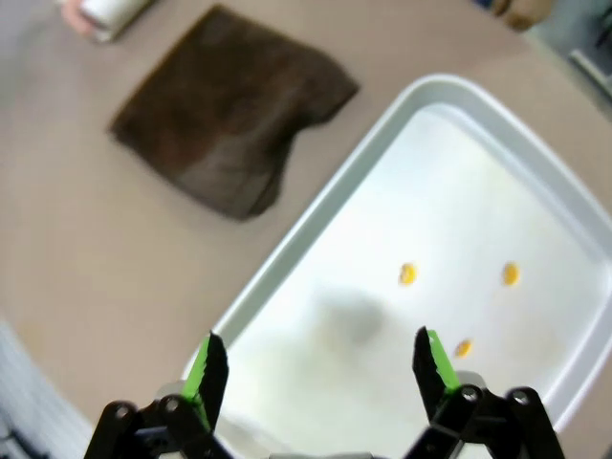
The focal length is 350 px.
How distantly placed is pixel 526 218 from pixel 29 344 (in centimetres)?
50.7

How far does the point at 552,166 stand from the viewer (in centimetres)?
24.6

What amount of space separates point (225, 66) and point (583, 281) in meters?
0.385

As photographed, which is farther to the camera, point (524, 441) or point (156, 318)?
point (156, 318)

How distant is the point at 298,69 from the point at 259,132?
0.219 feet

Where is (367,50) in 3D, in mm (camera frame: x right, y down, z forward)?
(57, -169, 282)

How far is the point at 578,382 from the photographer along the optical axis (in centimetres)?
23.8

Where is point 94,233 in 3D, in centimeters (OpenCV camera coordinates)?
(-19.3, -0.3, 27.9)

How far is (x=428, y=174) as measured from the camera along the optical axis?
0.269 meters

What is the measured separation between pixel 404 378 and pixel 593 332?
0.201m

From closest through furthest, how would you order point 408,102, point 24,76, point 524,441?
1. point 524,441
2. point 408,102
3. point 24,76

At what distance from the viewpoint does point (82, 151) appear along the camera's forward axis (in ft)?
0.935

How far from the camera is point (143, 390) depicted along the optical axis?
0.267 metres

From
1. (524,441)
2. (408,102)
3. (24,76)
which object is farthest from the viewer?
(24,76)

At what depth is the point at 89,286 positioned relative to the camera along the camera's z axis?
0.905 ft

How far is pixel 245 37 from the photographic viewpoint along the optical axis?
27.6cm

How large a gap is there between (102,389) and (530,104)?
49.4 cm

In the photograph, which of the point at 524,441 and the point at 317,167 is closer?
the point at 524,441

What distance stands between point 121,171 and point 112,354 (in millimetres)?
166

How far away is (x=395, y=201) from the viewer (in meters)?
0.268

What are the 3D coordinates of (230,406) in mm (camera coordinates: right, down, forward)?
(-61, 140, 259)

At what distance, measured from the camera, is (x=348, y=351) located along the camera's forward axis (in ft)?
0.857
